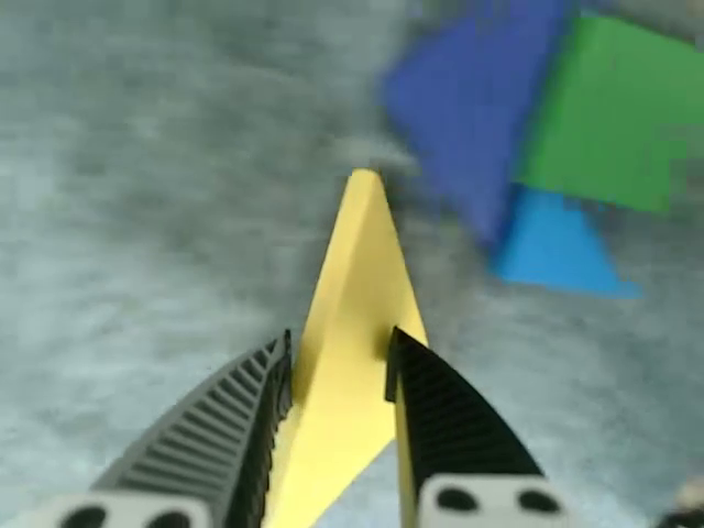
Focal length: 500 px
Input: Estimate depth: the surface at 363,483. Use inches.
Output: 6.5 inches
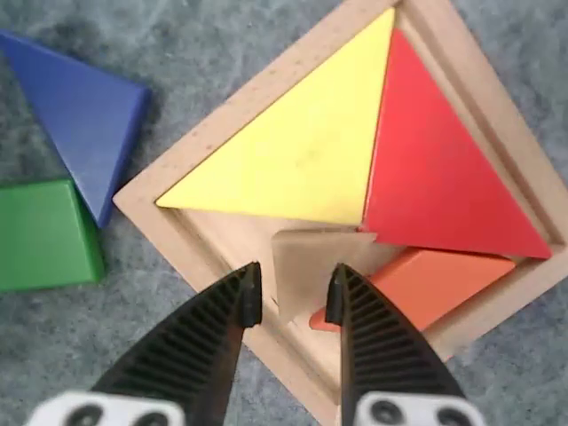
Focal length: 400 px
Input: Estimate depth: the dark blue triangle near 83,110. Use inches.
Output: 5.0 inches
